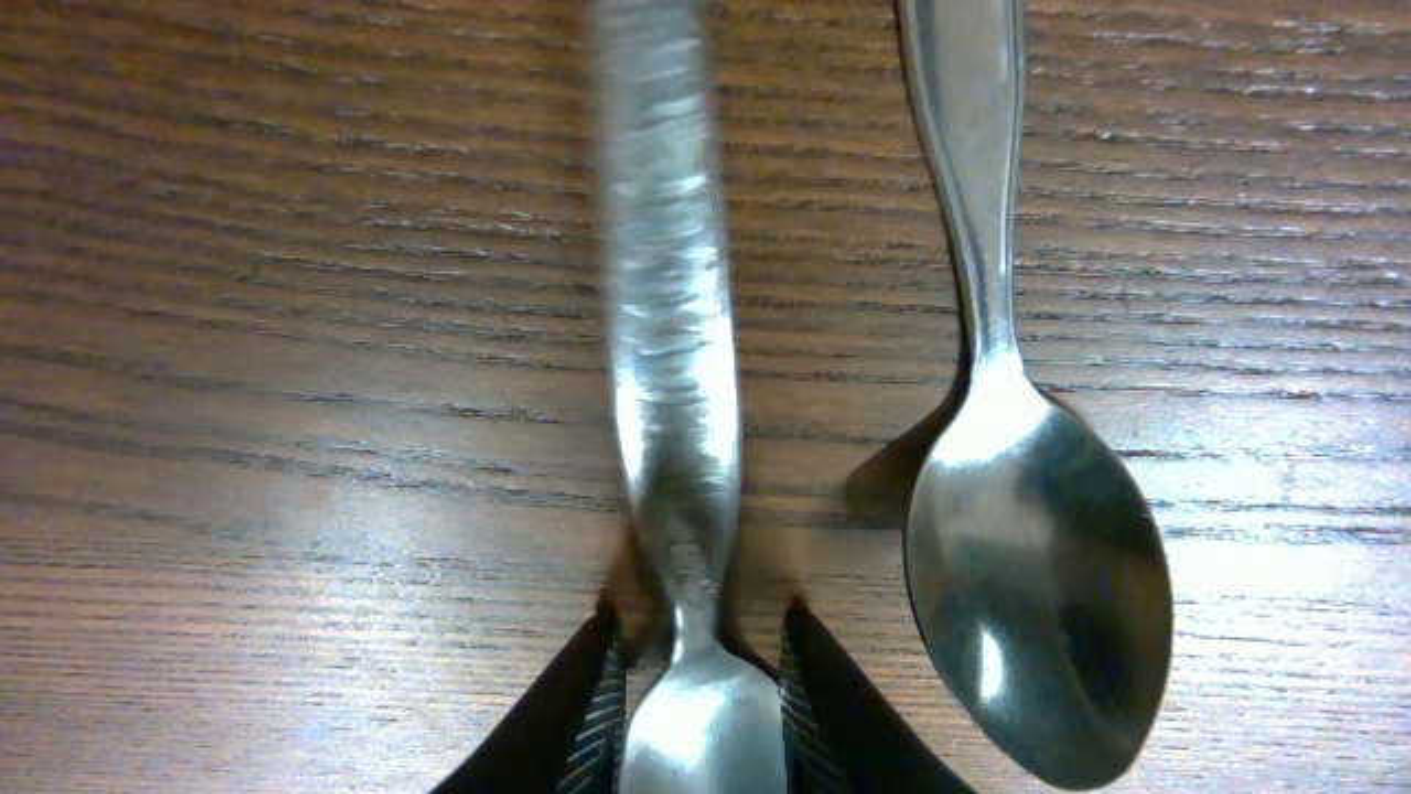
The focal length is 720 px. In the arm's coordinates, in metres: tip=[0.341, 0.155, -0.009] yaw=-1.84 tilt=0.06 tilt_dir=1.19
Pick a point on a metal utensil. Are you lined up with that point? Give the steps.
Metal utensil: at (708, 724)
Where the gripper would land: (699, 652)
Gap right in the picture ≈ 0.002 m
Gap up in the picture ≈ -0.010 m
Picture right, in the arm's axes = (cos(yaw), sin(yaw)) = (cos(-1.84), sin(-1.84)) = (-0.266, -0.964)
Picture up, in the arm's axes = (-sin(yaw), cos(yaw)) = (0.964, -0.266)
Move = gap right × picture right + gap up × picture up = 0.002 × (-0.266, -0.964) + (-0.010) × (0.964, -0.266) = (-0.010, 0.001) m
Goal = tip + move = (0.341, 0.155) + (-0.010, 0.001) = (0.331, 0.156) m
Length of the move = √((-0.010)² + 0.001²) = 0.010 m
Lined up (within 0.02 m)? 0.010 < 0.02, so yes
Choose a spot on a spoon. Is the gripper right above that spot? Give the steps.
Spoon: at (1037, 561)
Where the gripper would land: (699, 652)
Gap right in the picture ≈ 0.038 m
Gap up in the picture ≈ 0.021 m
Picture right, in the arm's axes = (cos(yaw), sin(yaw)) = (cos(-1.84), sin(-1.84)) = (-0.266, -0.964)
Picture up, in the arm's axes = (-sin(yaw), cos(yaw)) = (0.964, -0.266)
Move = gap right × picture right + gap up × picture up = 0.038 × (-0.266, -0.964) + 0.021 × (0.964, -0.266) = (0.010, -0.042) m
Goal = tip + move = (0.341, 0.155) + (0.010, -0.042) = (0.351, 0.113) m
Length of the move = √(0.010² + (-0.042)²) = 0.043 m
Lined up (within 0.02 m)? 0.043 ≥ 0.02, so no
